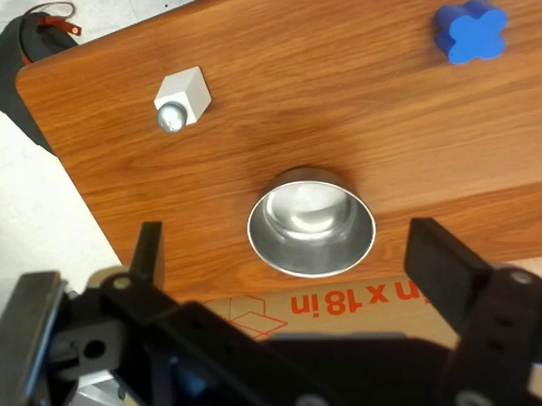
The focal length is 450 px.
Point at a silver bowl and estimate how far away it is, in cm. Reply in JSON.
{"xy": [311, 222], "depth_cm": 48.2}
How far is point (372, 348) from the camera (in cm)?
9.3
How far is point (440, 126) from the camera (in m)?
0.406
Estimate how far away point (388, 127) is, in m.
0.415
